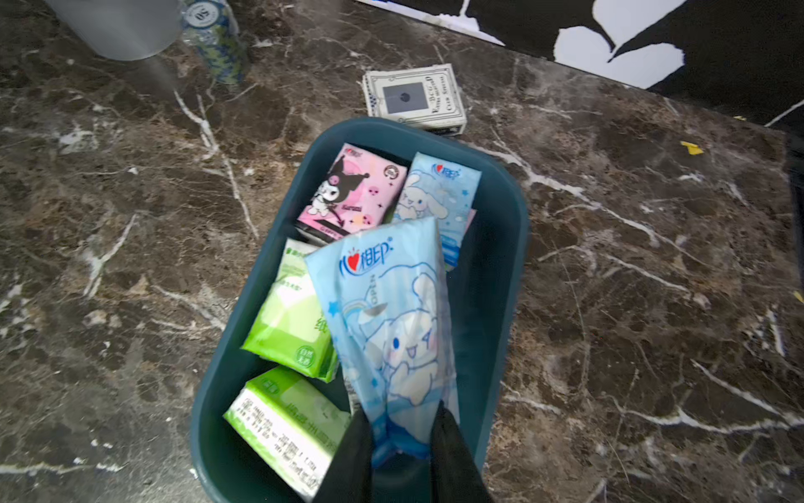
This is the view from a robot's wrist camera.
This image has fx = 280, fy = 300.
Operator: To bring the camera into contact with one of the light blue pocket tissue pack at (378, 275) or the green pack at (286, 420), which needs less travel?
Robot: The light blue pocket tissue pack
Operator: Compared with the light blue pocket tissue pack at (378, 275), does the pink cartoon pack at (358, 189) need the focus ring turned more toward infinity?
Robot: Yes
